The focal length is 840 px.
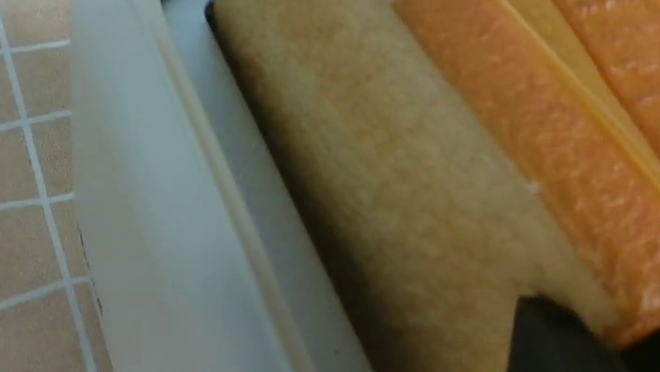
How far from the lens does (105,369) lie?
28.4 centimetres

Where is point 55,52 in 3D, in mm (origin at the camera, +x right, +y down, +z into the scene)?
(-116, -56, 347)

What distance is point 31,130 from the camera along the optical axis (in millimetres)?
324

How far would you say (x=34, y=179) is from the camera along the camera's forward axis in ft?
1.030

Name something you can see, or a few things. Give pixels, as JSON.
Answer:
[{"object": "toasted bread", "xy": [409, 152]}]

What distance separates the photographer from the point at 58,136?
1.069 feet

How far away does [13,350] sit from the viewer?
281 millimetres

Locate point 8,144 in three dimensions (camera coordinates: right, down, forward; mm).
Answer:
(-125, -16, 319)

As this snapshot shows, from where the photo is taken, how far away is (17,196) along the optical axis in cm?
30.9

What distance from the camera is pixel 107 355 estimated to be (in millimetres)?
287

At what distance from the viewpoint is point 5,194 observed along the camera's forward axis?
308mm
